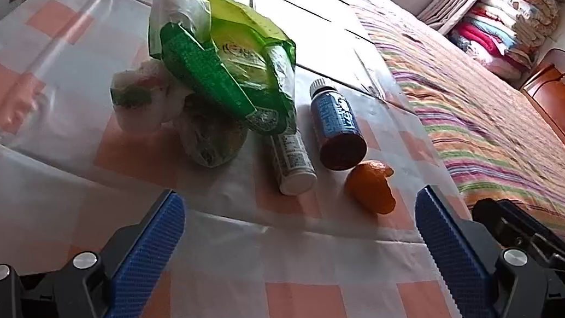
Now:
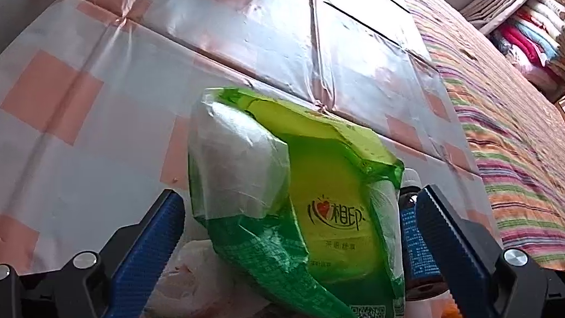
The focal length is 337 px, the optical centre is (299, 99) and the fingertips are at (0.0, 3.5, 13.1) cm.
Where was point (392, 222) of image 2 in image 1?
[283, 67]
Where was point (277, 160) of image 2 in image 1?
[198, 4]
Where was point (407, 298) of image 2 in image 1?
[329, 161]
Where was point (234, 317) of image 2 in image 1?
[169, 110]
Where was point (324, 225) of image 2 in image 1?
[232, 54]
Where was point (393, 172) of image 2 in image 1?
[286, 46]
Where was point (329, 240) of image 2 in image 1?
[235, 62]
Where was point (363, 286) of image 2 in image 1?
[260, 95]
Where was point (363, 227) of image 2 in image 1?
[260, 63]
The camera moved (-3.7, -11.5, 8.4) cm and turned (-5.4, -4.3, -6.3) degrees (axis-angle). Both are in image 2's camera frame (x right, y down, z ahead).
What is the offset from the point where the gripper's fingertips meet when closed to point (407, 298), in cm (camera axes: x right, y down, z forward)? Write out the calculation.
In image 1: (329, 161)
Lens distortion: too large to triangulate
Depth by eye ≈ 20.8 cm
Right of the camera ≈ 8.0 cm
Down from the camera ≈ 14.6 cm
From the fingertips = (right, down, depth) − fingertips = (8.0, 14.6, 20.8) − (0.0, 3.5, 13.1) = (8.0, 11.1, 7.7) cm
Between the fingers? no
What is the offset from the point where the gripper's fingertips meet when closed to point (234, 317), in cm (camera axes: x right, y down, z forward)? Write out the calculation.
In image 1: (169, 110)
Lens distortion: too large to triangulate
Depth by eye ≈ 11.2 cm
Right of the camera ≈ -2.6 cm
Down from the camera ≈ 8.7 cm
From the fingertips = (right, down, depth) − fingertips = (-2.6, 8.7, 11.2) − (0.0, 3.5, 13.1) = (-2.6, 5.2, -1.9) cm
Between the fingers? no
